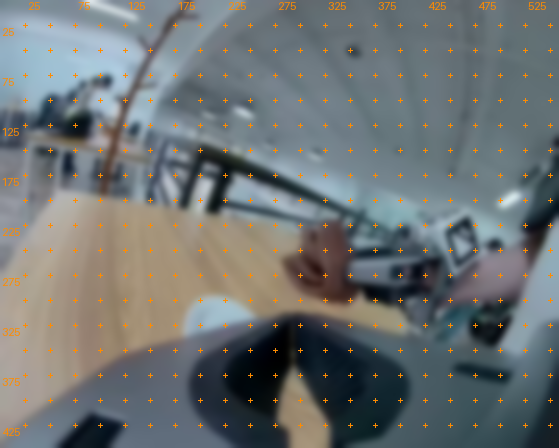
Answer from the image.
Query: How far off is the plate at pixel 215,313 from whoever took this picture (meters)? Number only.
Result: 0.27
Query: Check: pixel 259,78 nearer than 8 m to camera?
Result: Yes
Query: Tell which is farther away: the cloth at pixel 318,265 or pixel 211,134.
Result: pixel 211,134
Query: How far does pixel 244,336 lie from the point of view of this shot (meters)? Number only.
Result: 0.08
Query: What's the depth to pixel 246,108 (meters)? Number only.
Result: 3.92
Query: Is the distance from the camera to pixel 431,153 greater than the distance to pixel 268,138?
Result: No
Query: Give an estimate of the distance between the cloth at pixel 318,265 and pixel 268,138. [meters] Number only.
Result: 7.23
